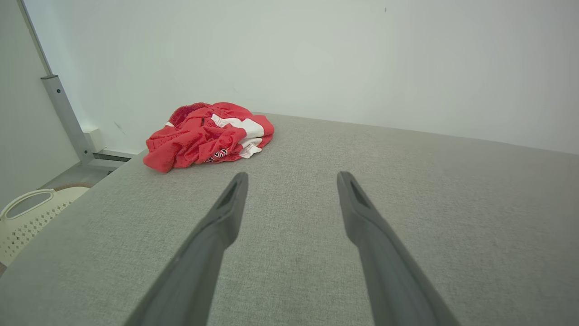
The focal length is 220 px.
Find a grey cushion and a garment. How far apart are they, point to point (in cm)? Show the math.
Grey cushion: at (475, 199), depth ≈ 28.0 cm
Garment: at (211, 134), depth ≈ 32.8 cm
Gap across the image ≈ 37.3 cm
Depth gap = 32.8 - 28.0 = 4.8 cm
Distance = √(gap across the image² + depth gap²) = √(37.3² + 4.8²) = 37.6 cm
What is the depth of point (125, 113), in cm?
76.8
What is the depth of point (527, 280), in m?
0.199
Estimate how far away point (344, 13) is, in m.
0.542
